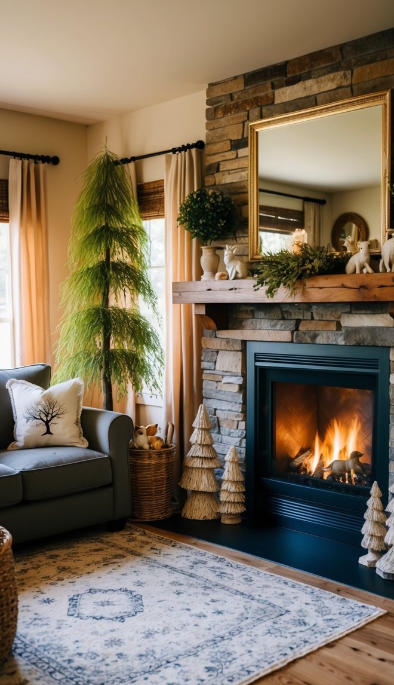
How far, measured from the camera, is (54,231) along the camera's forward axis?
18.1 feet

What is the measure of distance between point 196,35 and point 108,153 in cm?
119

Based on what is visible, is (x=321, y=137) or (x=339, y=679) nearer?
(x=339, y=679)

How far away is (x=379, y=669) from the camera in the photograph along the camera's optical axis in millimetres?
2456

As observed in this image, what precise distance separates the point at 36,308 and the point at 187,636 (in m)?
3.08

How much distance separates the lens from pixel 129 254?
4.51m

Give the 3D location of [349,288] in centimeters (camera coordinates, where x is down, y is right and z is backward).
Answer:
(-26, 75, -350)

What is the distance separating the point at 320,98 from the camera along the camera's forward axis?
3.92m

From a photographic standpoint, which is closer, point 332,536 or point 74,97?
point 332,536

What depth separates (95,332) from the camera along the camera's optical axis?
4.40 meters

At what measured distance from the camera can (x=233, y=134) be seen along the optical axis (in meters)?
4.41

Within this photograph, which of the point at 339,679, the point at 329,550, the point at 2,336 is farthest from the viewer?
the point at 2,336

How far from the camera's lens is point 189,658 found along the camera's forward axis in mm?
2526

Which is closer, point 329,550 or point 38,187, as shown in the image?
point 329,550

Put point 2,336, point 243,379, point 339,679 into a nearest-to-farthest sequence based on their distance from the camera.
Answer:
point 339,679, point 243,379, point 2,336

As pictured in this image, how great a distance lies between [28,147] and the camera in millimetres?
5292

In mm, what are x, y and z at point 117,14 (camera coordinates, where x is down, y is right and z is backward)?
(-1570, -379, -3436)

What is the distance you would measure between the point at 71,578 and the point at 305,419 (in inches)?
66.7

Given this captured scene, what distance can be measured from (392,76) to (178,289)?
5.58ft

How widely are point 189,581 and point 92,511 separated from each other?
820 millimetres

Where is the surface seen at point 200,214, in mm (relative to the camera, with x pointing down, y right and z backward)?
(-771, 23, -4312)

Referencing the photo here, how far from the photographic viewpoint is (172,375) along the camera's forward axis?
4773 mm

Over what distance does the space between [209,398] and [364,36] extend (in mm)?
2245
